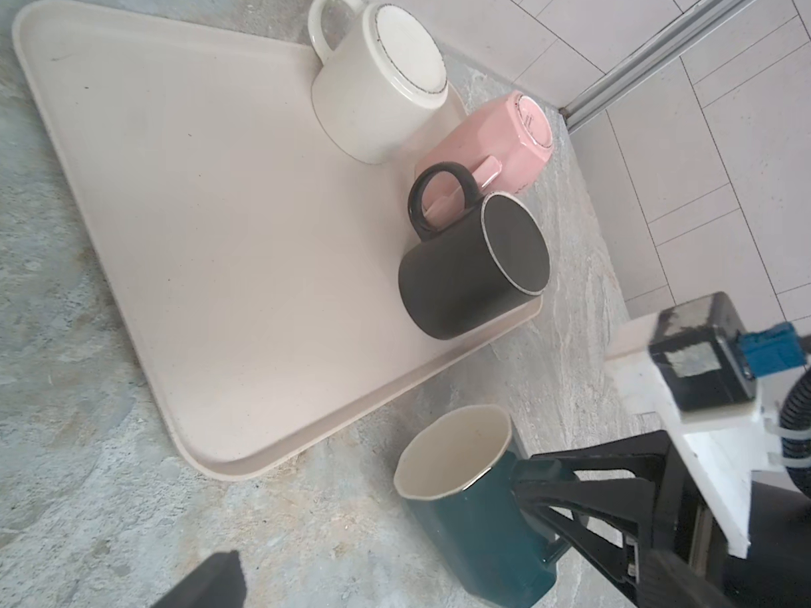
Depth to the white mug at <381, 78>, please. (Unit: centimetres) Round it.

It's roughly 32 cm from the lens.

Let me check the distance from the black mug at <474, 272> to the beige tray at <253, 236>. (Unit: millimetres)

Best guess: 149 mm.

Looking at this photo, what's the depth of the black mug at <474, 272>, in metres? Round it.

Looks like 0.31 m.

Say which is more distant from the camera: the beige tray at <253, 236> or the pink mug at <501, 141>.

The pink mug is further away.

